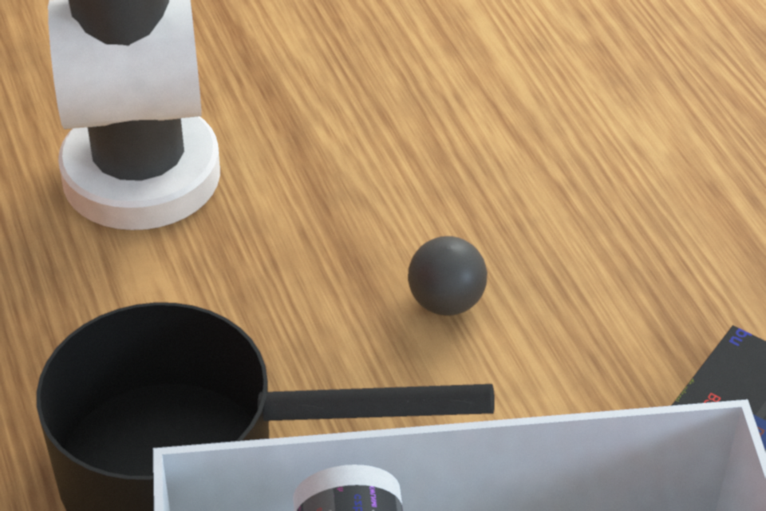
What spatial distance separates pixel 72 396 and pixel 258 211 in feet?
0.925

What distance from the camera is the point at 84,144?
4.969 feet

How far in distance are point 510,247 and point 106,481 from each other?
0.454 meters

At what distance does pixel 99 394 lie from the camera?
1336 mm

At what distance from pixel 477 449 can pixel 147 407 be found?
0.327m

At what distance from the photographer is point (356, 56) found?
166.1cm

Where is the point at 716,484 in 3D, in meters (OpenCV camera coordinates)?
(0.237, 0.162, 1.193)

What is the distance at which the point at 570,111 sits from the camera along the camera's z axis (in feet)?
5.266

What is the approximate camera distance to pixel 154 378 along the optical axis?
53.28 inches

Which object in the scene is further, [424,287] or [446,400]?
[424,287]

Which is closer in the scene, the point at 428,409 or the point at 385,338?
the point at 428,409

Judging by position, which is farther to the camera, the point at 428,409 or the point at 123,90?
the point at 123,90

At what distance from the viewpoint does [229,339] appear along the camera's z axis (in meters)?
1.296

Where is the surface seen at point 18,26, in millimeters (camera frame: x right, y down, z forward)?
(-366, -230, 1691)

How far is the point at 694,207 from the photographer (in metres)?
1.514

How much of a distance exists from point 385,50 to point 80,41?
1.254 feet

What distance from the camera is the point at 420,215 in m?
1.504
